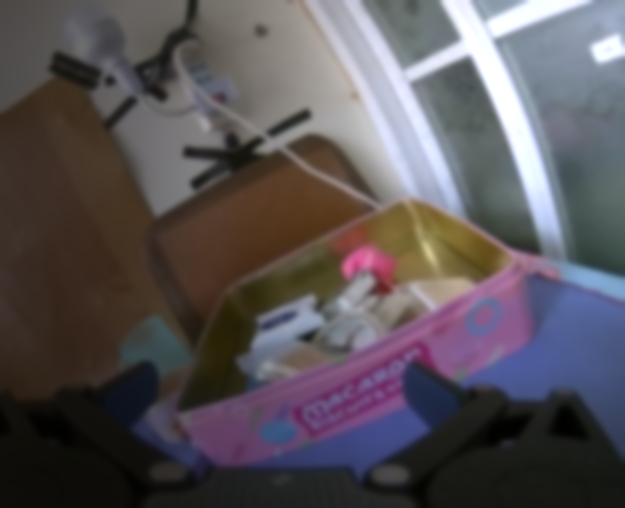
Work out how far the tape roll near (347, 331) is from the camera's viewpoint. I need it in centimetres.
32.2 cm
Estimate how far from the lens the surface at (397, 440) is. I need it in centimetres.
21.8 cm
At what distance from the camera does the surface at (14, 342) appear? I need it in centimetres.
45.6 cm
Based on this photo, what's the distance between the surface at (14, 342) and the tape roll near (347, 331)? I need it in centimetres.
55.3 cm
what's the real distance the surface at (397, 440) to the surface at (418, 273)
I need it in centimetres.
24.8 cm
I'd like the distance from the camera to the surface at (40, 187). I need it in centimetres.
44.8 cm
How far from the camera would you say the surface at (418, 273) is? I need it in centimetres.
43.4 cm
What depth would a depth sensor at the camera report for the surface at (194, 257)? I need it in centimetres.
52.3 cm
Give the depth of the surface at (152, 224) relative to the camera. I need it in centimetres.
52.1 cm
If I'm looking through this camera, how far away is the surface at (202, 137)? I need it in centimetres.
53.6 cm
